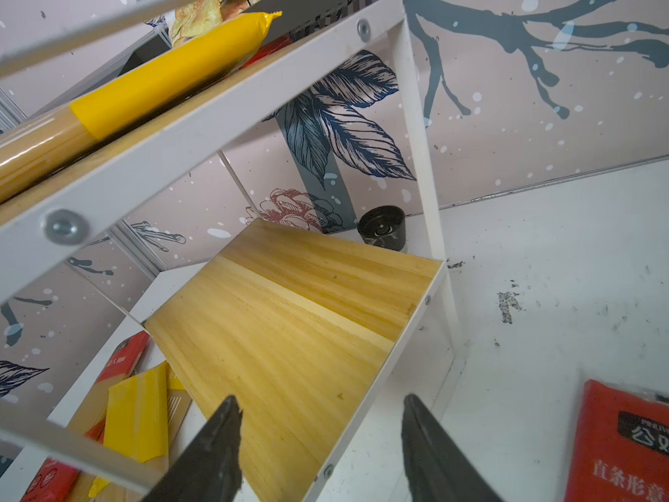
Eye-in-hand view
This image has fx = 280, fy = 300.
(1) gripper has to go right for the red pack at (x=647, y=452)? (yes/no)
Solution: yes
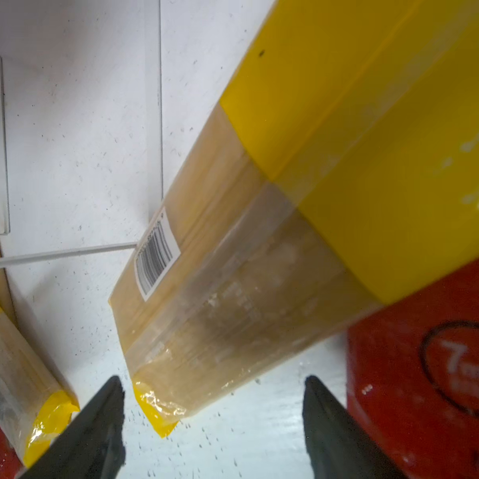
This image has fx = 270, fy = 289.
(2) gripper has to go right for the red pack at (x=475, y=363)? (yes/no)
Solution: yes
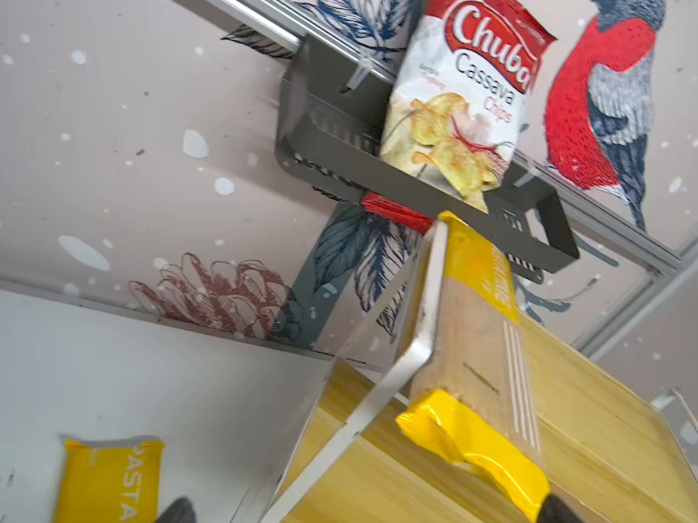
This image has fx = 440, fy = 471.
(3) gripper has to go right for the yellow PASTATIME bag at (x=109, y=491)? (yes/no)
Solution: no
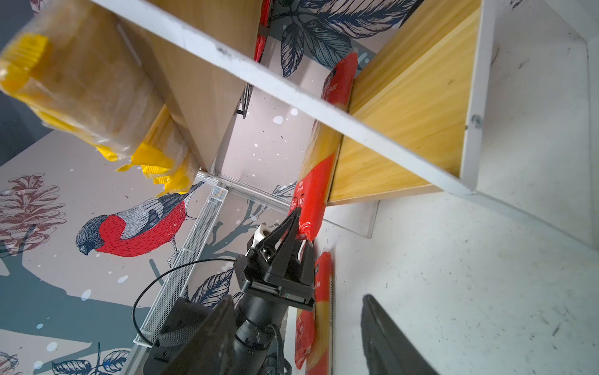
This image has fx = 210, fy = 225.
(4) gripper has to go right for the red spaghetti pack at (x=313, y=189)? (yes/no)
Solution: yes
